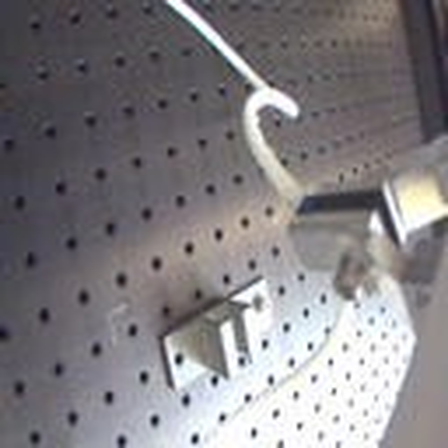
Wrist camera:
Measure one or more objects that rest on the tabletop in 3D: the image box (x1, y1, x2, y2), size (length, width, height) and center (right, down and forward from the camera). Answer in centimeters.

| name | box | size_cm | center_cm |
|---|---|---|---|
| metal bracket | [161, 280, 273, 388] | [9.0, 4.4, 2.9] | [0.7, 6.2, 24.4] |

